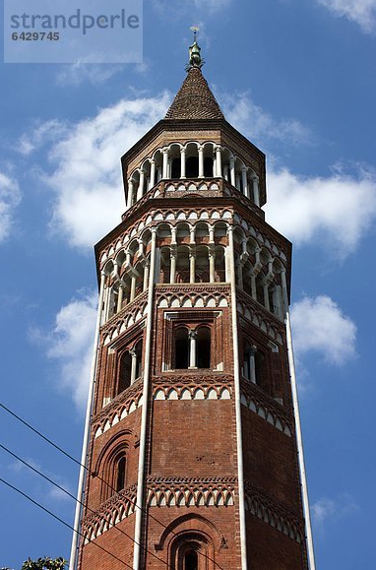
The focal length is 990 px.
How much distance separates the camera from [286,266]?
3250 centimetres

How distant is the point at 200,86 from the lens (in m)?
40.3

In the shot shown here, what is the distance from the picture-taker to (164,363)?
26984 mm

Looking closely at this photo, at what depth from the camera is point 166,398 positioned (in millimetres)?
26015

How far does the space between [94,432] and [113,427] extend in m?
0.83

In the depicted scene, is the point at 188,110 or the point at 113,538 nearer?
the point at 113,538

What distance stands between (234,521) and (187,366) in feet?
18.7

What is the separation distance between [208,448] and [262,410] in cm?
250

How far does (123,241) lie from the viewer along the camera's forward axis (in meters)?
32.0

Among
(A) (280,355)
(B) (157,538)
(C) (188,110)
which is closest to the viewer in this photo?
(B) (157,538)

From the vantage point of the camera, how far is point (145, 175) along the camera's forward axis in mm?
34847

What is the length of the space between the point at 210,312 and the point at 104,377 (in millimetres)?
3587

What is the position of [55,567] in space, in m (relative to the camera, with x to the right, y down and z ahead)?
(-3.35, 7.14, 24.95)

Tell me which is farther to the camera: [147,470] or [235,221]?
[235,221]

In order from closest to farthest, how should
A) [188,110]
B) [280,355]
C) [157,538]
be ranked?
[157,538] → [280,355] → [188,110]

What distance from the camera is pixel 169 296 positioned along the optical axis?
2880 cm

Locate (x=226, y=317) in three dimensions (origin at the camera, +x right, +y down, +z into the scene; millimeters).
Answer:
(1108, 926, 28123)

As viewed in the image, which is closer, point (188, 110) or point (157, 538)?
point (157, 538)

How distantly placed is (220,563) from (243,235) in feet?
38.5

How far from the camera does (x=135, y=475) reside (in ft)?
81.2

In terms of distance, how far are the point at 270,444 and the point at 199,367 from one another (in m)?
3.17

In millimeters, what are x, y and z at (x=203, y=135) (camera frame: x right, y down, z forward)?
(539, -5282, 34846)

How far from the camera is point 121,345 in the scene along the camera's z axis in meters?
29.0
